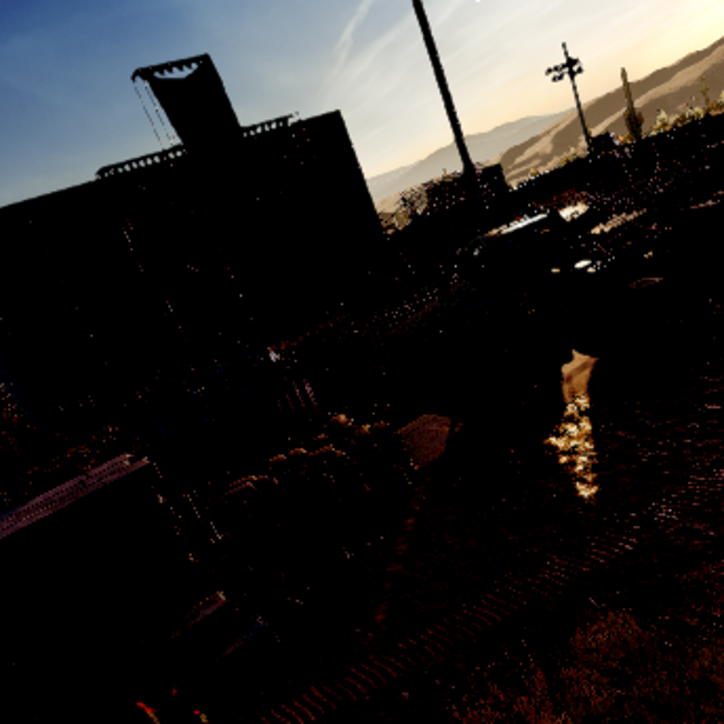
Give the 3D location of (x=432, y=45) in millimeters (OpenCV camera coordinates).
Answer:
(1934, -7925, 18106)

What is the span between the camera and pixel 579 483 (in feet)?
38.6

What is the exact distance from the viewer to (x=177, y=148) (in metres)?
39.2

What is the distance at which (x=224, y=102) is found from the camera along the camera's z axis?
132ft

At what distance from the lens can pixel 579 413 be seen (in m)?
14.8

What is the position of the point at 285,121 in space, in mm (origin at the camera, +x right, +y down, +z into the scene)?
(-4370, -14440, 43985)

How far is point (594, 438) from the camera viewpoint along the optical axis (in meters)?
13.3

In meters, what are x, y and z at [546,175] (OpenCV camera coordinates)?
(18.42, -17.82, 66.97)

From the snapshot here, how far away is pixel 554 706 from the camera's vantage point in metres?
6.95

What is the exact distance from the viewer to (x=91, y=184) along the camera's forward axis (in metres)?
38.6

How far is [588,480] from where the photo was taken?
11723 mm

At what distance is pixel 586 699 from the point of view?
22.4 ft
